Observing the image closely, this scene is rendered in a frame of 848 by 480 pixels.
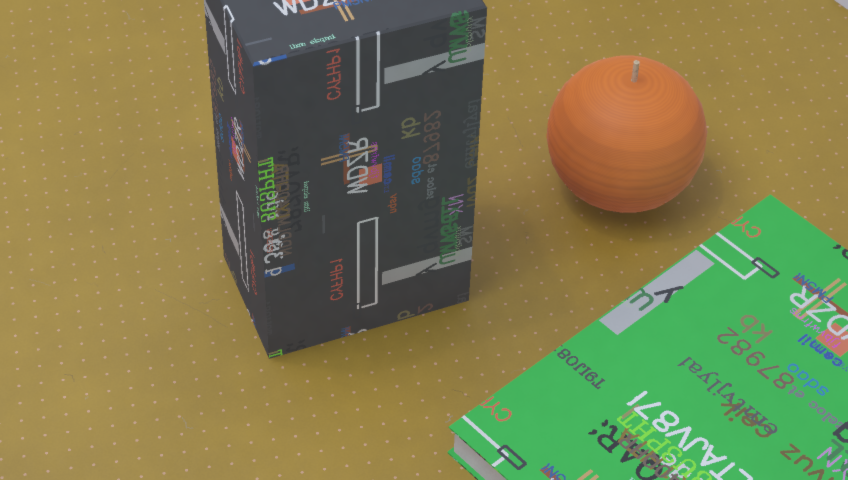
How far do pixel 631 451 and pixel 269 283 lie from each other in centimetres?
15.2

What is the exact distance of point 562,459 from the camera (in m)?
0.74

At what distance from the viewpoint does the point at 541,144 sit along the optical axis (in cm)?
87.4

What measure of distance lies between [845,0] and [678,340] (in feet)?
0.80

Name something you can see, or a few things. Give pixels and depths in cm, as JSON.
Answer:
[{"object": "box", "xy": [345, 159], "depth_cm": 72.0}]

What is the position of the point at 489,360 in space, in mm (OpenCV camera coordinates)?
(26, 49, 790)

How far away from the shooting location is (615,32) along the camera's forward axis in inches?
36.42

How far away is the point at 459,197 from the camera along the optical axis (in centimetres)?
76.1

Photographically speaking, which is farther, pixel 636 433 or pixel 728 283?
pixel 728 283

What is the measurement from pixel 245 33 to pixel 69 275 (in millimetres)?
183

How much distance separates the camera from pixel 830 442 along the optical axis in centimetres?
74.6

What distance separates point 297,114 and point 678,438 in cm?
19.2

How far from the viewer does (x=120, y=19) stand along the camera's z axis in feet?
3.03

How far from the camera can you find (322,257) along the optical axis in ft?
2.48

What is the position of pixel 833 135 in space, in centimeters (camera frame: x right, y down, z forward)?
(18.4, -4.7, 88.2)

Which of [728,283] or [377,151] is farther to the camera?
[728,283]

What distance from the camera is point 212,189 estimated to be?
33.48 inches
